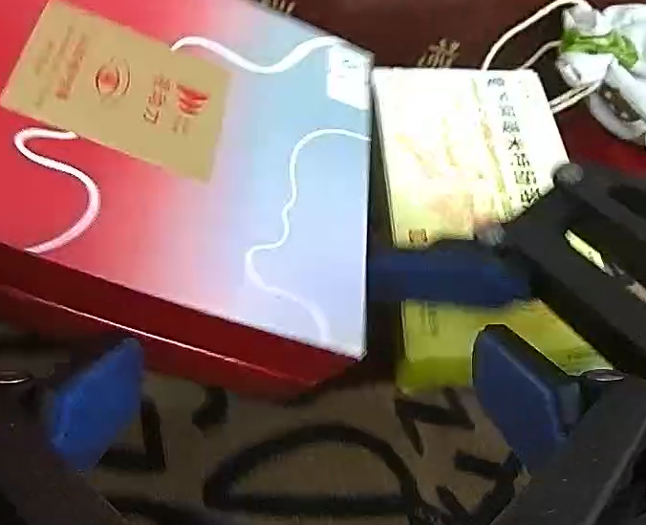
depth at pixel [391, 397]: 20.5 centimeters
camera depth of the white drawstring pouch seen at [626, 67]: 25.2 centimeters
camera range to pixel [323, 425]: 19.2 centimeters
depth to pixel [487, 65]: 29.0 centimeters
